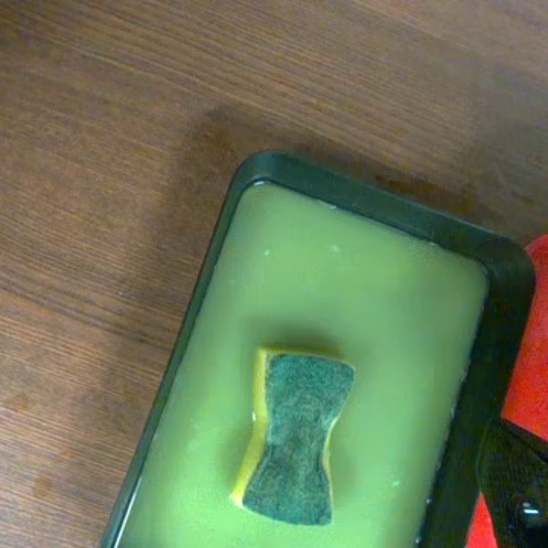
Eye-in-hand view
(1) Quick one: fingertip distance to the sponge? (in mm) No need to be exact.
Solution: 189 millimeters
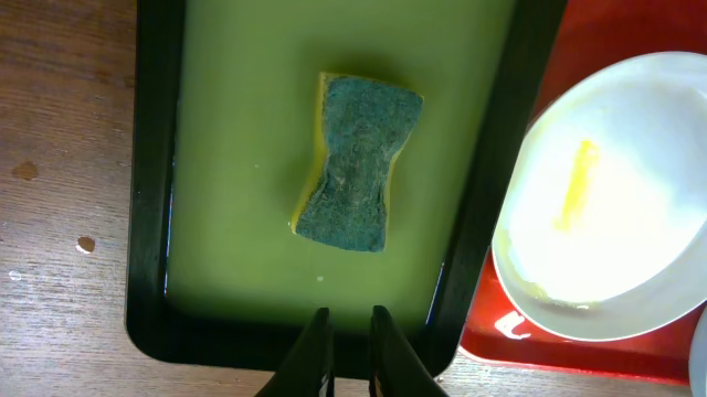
(2) Quick one: fingertip distance to the sponge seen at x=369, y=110? (in mm) No need to be exact.
Solution: 117 millimeters
